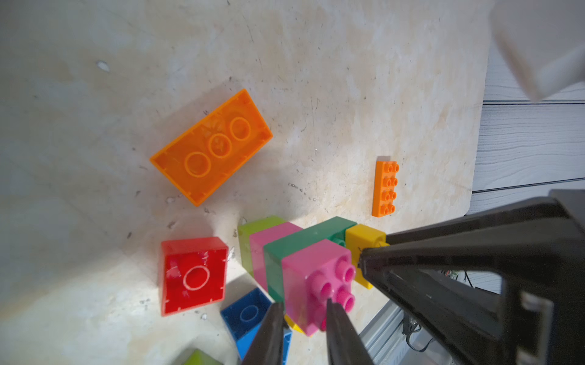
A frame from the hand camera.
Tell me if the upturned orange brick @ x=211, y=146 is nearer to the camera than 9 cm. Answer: No
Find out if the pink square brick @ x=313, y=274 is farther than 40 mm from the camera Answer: Yes
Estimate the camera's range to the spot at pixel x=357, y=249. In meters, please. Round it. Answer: About 0.12 m
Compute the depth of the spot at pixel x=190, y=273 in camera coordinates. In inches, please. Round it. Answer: About 4 in
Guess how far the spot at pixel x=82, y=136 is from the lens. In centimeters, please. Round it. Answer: About 9 cm
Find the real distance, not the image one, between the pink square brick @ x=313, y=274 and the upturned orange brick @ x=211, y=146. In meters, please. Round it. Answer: About 0.08 m
